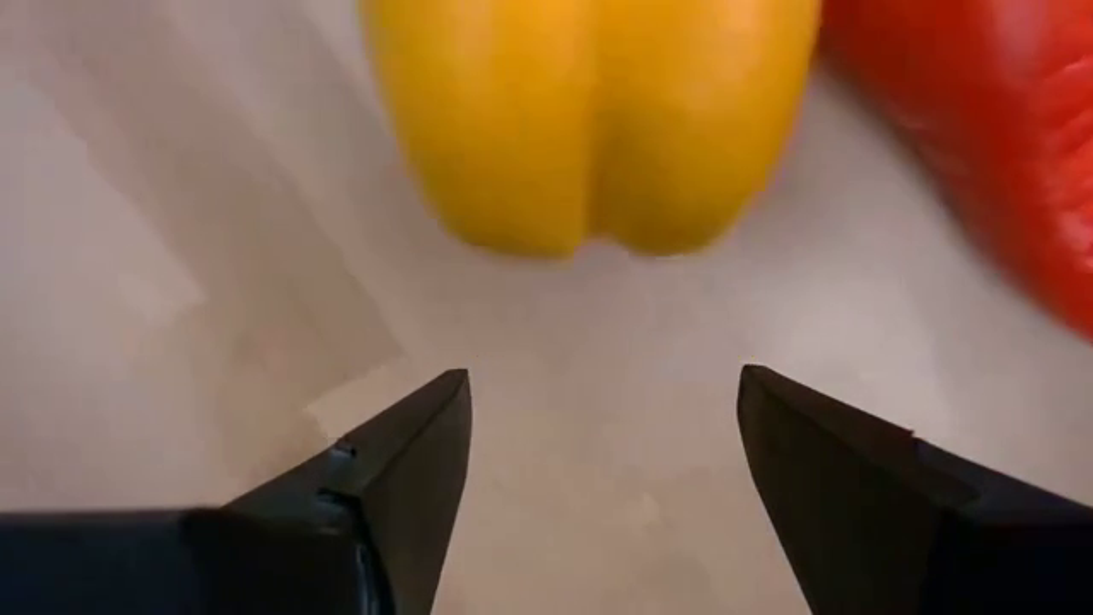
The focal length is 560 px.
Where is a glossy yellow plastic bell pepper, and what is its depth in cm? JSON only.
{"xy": [593, 111], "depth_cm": 8.5}
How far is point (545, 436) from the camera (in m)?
0.181
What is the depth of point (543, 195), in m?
0.094
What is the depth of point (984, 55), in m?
0.099
